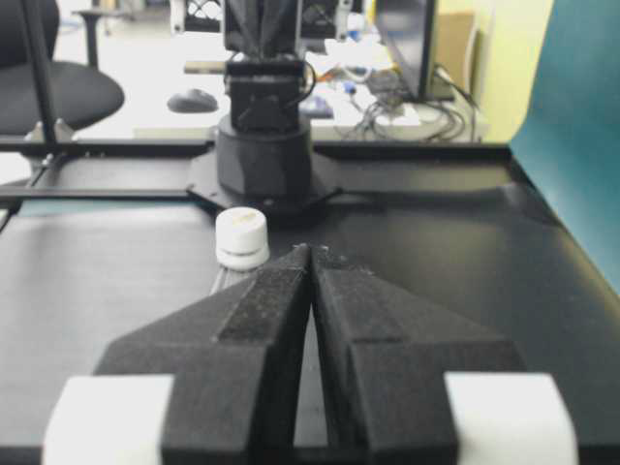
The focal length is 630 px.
Between point (578, 131) and the cap at (240, 237), what's the distance?
Answer:
542 millimetres
Depth of point (137, 321) from the viewer?
Answer:
626 millimetres
Need depth of point (23, 106) from the camera.
Answer:
1781 millimetres
Tell me how far it is between point (137, 321) and point (576, 333).
Answer:
430 millimetres
